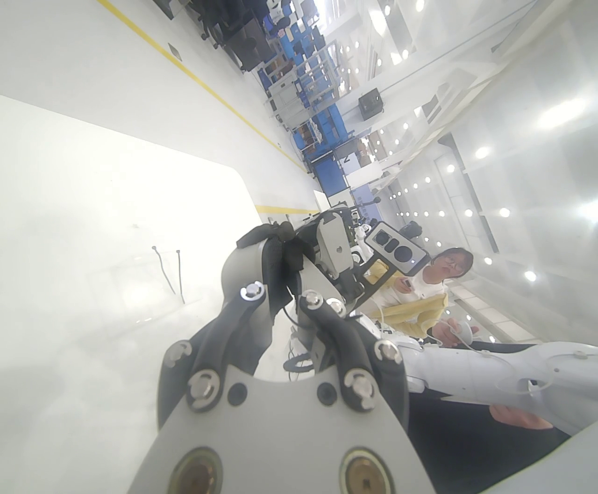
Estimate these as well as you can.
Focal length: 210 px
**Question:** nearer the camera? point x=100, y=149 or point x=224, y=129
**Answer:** point x=100, y=149

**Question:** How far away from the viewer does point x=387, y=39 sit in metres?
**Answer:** 6.19 m

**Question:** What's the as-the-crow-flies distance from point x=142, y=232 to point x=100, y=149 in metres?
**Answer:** 0.15 m

